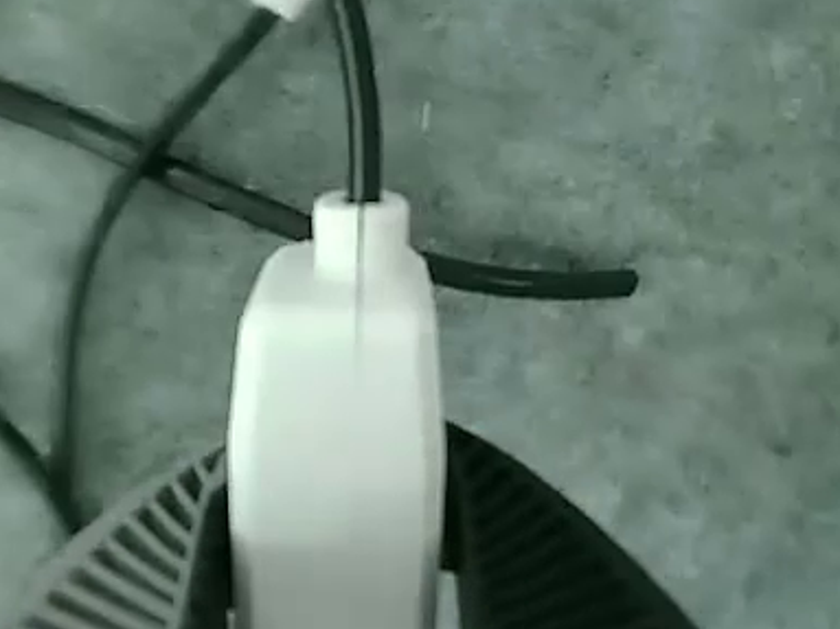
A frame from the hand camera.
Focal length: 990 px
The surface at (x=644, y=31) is 0.0 centimeters above the work surface.
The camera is 17.1 centimeters above the work surface.
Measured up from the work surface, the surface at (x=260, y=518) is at 6.4 centimeters.
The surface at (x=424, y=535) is 6.5 centimeters above the work surface.
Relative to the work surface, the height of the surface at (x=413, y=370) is 6.4 centimeters.
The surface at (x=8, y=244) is 0.0 centimeters above the work surface.
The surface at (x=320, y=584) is 6.4 centimeters above the work surface.
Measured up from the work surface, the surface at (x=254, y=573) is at 6.3 centimeters.
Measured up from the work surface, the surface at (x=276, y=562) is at 6.3 centimeters.
